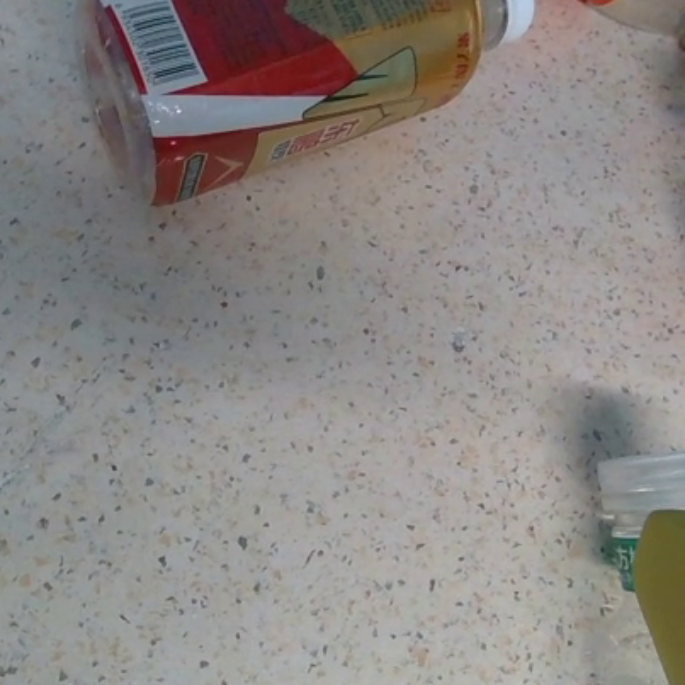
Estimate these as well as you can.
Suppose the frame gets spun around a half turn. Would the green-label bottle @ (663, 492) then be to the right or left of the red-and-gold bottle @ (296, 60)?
Left.
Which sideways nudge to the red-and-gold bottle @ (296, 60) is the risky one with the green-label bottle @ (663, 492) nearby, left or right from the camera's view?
Right.
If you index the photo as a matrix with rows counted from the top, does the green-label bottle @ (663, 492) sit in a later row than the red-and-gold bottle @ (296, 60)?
Yes.
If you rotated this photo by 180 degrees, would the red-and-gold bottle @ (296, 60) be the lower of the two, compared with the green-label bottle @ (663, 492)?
Yes.
